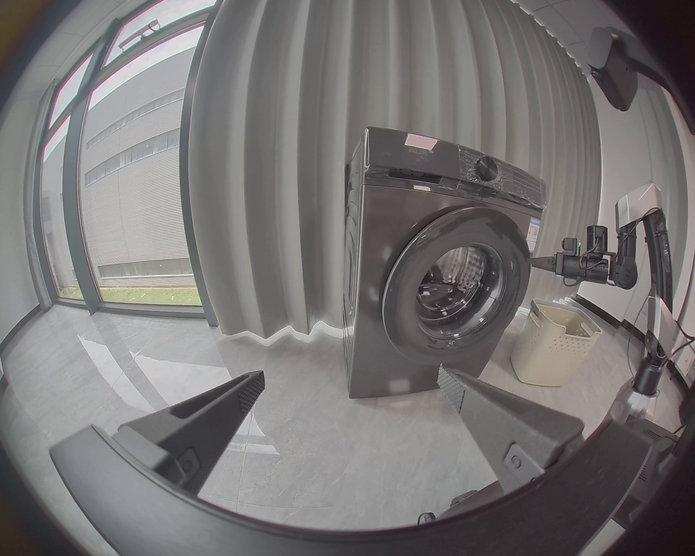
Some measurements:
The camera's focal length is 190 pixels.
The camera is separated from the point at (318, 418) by 56.4 cm.
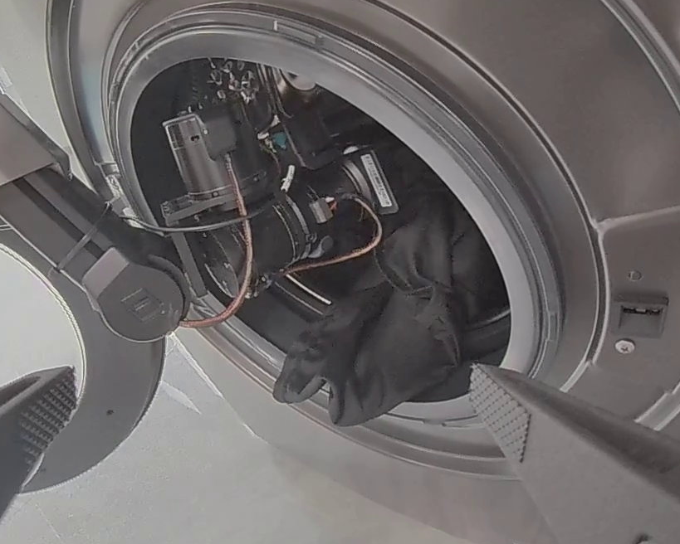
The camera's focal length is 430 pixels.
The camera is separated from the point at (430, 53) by 13.1 cm.
